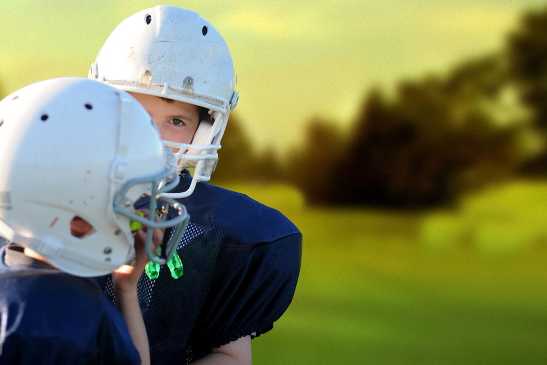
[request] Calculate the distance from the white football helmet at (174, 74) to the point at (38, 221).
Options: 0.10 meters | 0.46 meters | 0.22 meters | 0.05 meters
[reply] 0.46 meters
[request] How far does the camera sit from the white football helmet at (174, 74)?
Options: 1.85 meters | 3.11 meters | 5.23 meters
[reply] 1.85 meters
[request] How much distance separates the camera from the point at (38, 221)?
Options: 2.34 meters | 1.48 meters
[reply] 1.48 meters
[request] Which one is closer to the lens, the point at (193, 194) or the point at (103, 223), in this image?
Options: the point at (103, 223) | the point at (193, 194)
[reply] the point at (103, 223)
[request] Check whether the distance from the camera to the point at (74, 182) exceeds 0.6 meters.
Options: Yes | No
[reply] Yes
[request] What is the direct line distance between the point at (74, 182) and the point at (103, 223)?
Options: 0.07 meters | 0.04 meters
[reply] 0.07 meters
